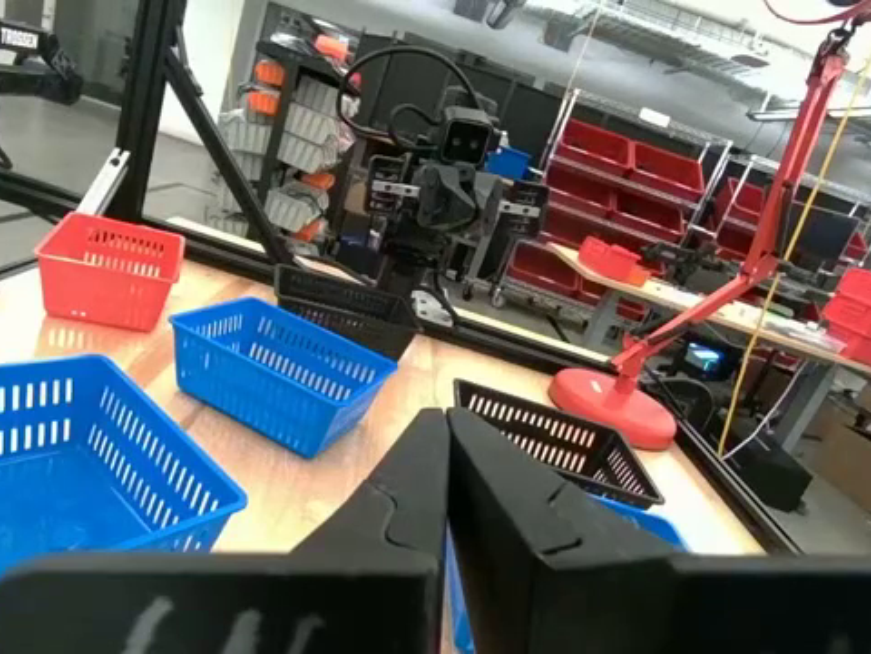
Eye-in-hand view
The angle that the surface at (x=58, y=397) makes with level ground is 82 deg.
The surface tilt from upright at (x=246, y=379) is 7 deg.
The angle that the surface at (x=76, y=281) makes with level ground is 79 deg.
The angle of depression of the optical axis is 18 deg.
